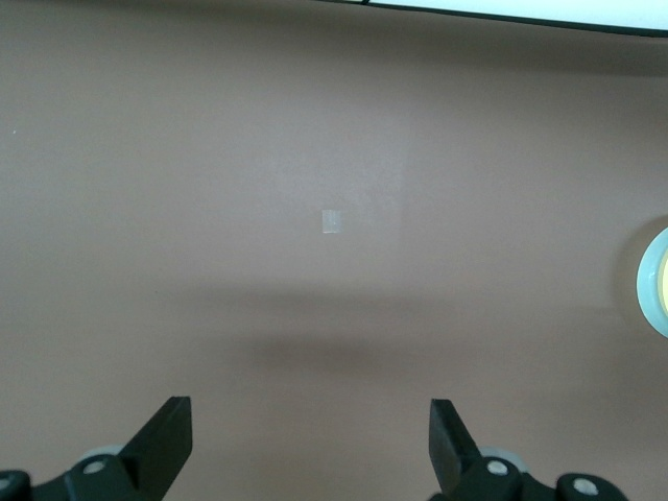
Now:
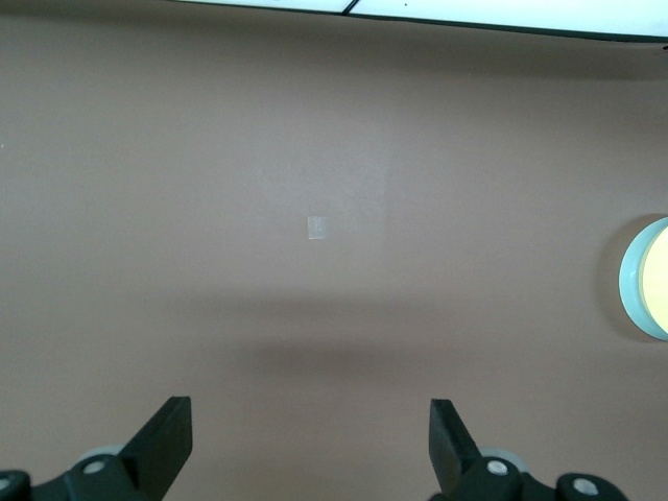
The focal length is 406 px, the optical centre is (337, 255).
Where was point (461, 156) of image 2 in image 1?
[480, 151]
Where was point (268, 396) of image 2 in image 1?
[278, 391]
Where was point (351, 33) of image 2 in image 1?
[370, 23]
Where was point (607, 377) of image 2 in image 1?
[622, 379]
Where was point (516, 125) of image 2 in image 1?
[536, 121]
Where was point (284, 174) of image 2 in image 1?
[299, 166]
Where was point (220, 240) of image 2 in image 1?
[233, 232]
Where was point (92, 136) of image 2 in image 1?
[104, 123]
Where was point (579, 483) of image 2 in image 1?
on the gripper
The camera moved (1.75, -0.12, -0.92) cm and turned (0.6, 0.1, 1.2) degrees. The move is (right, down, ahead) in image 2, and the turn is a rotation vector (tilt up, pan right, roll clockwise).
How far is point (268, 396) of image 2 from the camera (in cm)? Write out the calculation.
In image 1: (278, 391)
Lens distortion: small
Without the rotation = (278, 391) rotated by (-0.6, -0.1, -1.2) degrees = (280, 397)
Disparity in x = 280 − 268 = 12 px
Pixels from centre = 280 − 337 = -57 px
Depth = (focal length × move right − pixels from centre × move ahead) ÷ disparity = (406 × 1.75 − (-57) × (-0.92)) ÷ 12 = (710.5 − 52.44) ÷ 12 = 658.06 ÷ 12 = 54.8 cm
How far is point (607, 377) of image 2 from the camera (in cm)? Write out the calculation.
In image 1: (622, 379)
Lens distortion: small
Without the rotation = (622, 379) rotated by (-0.6, -0.1, -1.2) degrees = (624, 377)
Disparity in x = 624 − 607 = 17 px
Pixels from centre = 624 − 337 = 287 px
Depth = (focal length × move right − pixels from centre × move ahead) ÷ disparity = (406 × 1.75 − 287 × (-0.92)) ÷ 17 = (710.5 − (-264.04)) ÷ 17 = 974.54 ÷ 17 = 57.3 cm
